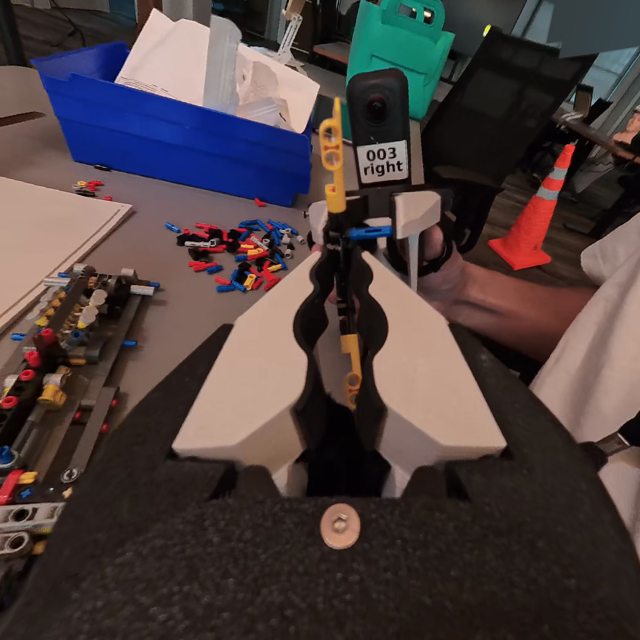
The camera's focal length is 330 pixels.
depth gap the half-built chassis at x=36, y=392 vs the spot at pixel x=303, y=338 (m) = 0.10
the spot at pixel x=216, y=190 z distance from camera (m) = 0.44
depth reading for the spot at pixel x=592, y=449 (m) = 0.21
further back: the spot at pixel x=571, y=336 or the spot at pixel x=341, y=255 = spot at pixel x=571, y=336
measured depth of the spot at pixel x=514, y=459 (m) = 0.06
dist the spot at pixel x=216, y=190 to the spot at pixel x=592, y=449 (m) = 0.46
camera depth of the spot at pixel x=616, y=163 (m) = 2.93
